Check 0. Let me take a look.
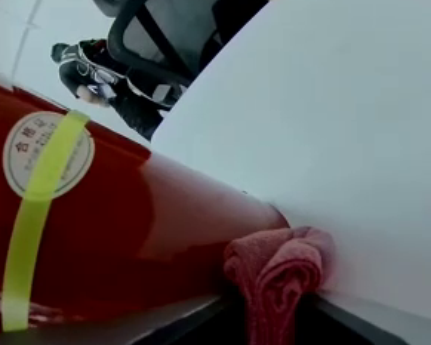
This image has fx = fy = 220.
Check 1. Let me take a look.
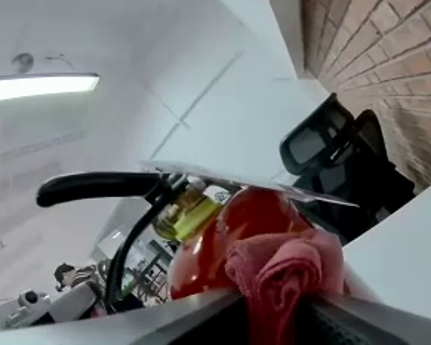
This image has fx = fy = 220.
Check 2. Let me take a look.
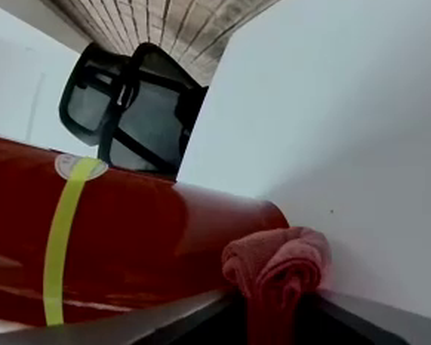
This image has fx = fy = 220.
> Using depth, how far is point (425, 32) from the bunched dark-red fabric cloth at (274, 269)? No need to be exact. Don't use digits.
Seventeen centimetres.
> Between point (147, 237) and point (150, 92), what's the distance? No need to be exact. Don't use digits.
Seventy-six centimetres.
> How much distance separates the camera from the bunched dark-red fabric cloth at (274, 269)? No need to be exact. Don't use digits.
Nine centimetres.
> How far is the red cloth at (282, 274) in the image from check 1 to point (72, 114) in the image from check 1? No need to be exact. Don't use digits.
Three hundred eighty-six centimetres.
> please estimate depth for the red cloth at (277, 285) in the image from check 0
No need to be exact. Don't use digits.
Nine centimetres.
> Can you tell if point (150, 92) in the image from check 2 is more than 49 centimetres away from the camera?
Yes.
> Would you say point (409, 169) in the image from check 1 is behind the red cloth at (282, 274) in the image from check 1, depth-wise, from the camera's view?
Yes.
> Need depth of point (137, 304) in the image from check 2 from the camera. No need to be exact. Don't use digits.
Twelve centimetres.
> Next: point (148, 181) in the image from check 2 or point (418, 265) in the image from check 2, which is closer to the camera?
Point (418, 265) in the image from check 2.
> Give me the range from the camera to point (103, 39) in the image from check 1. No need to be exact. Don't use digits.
Two hundred fifty-four centimetres.
